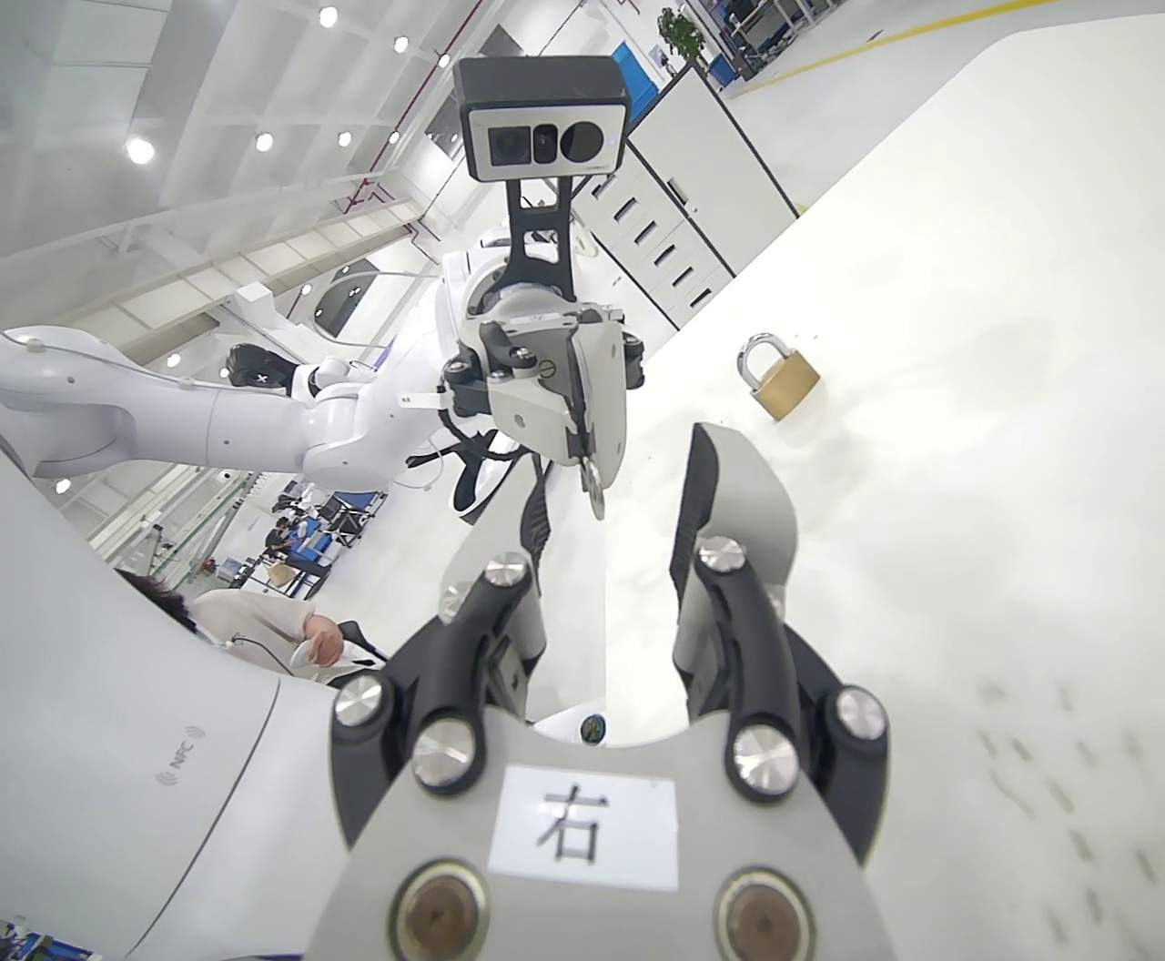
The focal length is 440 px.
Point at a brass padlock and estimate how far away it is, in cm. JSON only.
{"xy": [790, 379], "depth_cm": 30.9}
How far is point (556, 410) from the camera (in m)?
0.175
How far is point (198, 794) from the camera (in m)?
0.256
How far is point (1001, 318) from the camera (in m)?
0.224
